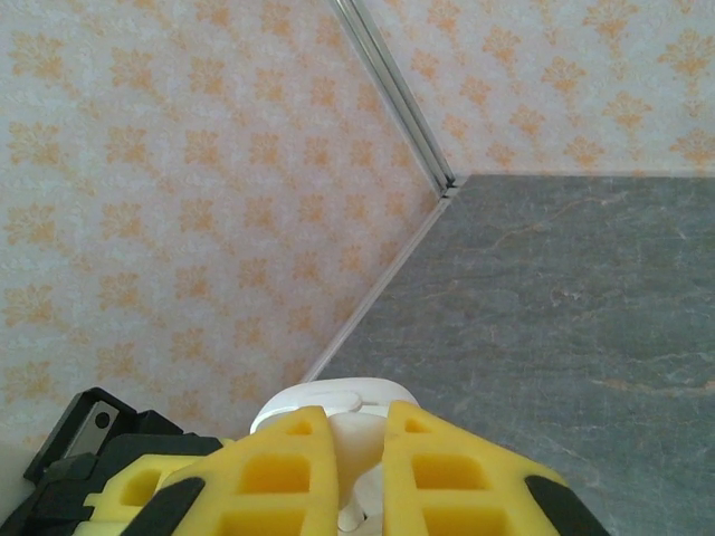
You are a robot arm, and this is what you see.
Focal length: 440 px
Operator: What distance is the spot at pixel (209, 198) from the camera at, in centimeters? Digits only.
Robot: 62.1
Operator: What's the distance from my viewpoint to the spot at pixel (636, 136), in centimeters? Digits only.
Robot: 57.8
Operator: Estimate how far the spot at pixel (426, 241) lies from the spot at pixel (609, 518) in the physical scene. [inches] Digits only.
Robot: 18.9
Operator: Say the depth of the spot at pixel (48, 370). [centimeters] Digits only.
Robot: 53.3
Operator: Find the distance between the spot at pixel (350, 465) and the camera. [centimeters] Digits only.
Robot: 8.7
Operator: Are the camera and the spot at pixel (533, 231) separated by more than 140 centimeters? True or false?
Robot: False
